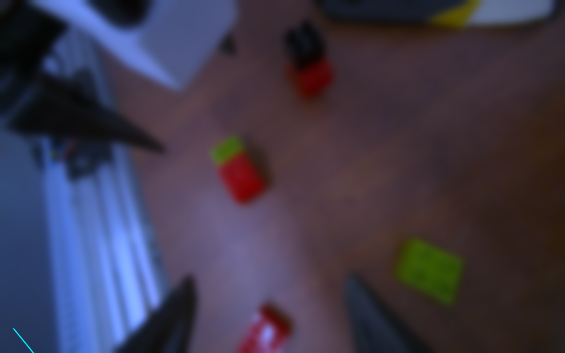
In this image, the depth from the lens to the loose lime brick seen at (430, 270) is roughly 14.8 centimetres.
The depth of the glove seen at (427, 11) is 20.7 centimetres.
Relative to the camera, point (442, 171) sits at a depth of 17.9 centimetres.
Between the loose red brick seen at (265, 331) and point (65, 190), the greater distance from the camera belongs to point (65, 190).
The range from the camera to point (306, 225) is 19.4 centimetres.
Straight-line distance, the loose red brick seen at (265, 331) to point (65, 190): 32.1 centimetres.
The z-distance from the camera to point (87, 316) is 22.0 centimetres.
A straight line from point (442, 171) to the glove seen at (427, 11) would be 15.8 centimetres long.
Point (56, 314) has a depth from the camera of 22.8 centimetres.
